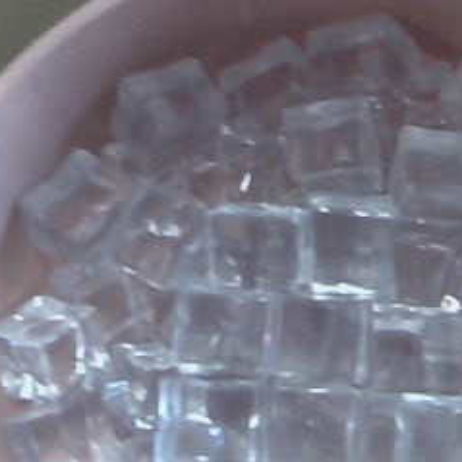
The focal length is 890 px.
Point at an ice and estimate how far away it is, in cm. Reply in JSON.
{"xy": [45, 345], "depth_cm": 23.7}
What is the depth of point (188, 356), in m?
0.228
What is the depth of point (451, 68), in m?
0.232
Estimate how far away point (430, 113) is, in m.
0.233
